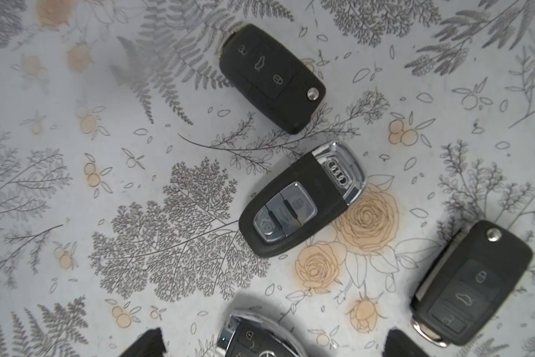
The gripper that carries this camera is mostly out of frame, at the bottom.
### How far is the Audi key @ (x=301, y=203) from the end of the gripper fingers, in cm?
7.3

